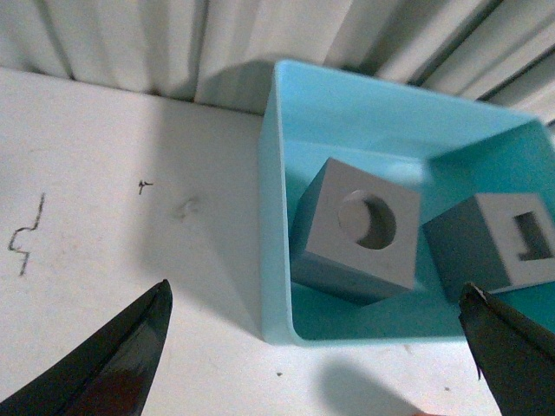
Checking alignment with the blue box at pixel (447, 147): does the arm go left or right?
right
Checking alignment with the gray cube at pixel (353, 238): does the arm go left or right?
right
What advance is still needed to bring the fingertips level with the blue box at pixel (447, 147)?
33cm
How much does the wrist need to advance for the fingertips to be even with the gray cube at pixel (353, 238)?
15cm
